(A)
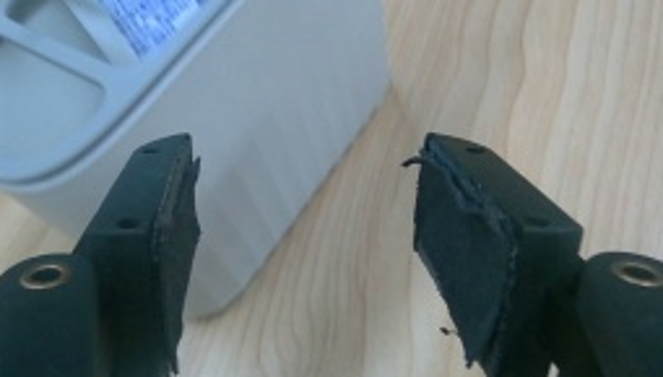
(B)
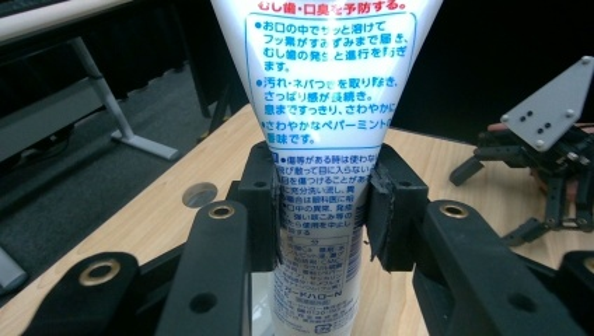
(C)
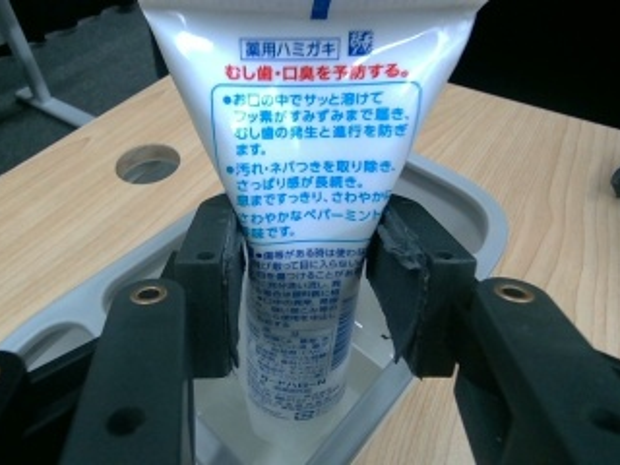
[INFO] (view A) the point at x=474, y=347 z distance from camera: 0.09 m.
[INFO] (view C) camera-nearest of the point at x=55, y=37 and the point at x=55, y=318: The point at x=55, y=318.
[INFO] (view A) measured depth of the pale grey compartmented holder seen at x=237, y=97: 0.16 m.
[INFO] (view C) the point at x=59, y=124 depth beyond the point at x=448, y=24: 1.27 m.
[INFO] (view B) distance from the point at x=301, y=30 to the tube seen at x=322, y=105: 0.02 m.
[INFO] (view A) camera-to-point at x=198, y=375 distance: 0.21 m.
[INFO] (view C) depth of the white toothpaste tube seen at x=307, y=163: 0.09 m.
